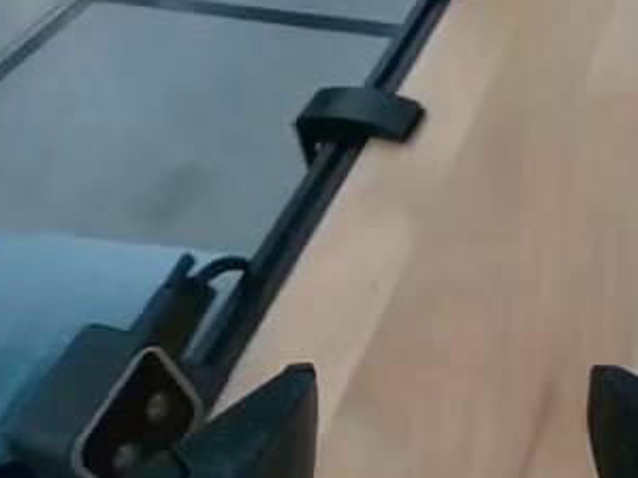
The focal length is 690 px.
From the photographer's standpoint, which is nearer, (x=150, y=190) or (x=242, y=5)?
(x=150, y=190)

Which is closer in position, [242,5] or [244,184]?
[244,184]

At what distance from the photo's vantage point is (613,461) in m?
0.091

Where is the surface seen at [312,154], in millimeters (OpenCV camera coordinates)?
(-2, -44, 366)

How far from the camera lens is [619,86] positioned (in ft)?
1.094

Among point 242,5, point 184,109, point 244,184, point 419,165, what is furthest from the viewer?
point 242,5

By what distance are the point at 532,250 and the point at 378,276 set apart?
0.064 m

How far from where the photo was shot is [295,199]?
0.323 m

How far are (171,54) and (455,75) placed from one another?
1.835m

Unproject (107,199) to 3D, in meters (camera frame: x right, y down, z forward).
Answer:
(-0.488, -0.090, 1.674)

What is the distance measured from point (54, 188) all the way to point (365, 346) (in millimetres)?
1626

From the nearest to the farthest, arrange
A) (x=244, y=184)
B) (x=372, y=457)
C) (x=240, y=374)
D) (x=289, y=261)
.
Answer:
(x=372, y=457) < (x=240, y=374) < (x=289, y=261) < (x=244, y=184)

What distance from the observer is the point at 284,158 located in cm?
166.4

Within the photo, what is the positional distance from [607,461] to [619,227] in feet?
0.671

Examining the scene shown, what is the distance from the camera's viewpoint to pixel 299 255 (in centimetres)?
29.9

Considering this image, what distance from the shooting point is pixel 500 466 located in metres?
0.219

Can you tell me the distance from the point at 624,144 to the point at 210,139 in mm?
1521

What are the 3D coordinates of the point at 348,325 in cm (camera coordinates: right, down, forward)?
(1.2, 3.4, 26.8)

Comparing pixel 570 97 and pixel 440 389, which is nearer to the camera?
pixel 440 389

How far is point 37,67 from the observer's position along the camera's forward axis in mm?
2164

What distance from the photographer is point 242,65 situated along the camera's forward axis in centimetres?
197.5

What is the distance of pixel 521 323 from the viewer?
0.254m
